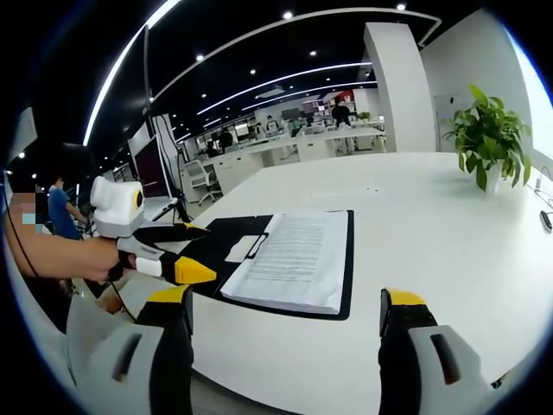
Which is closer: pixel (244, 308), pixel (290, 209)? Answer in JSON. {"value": "pixel (244, 308)"}
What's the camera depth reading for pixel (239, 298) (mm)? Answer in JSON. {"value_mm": 292}
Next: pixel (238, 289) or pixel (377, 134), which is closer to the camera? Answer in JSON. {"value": "pixel (238, 289)"}
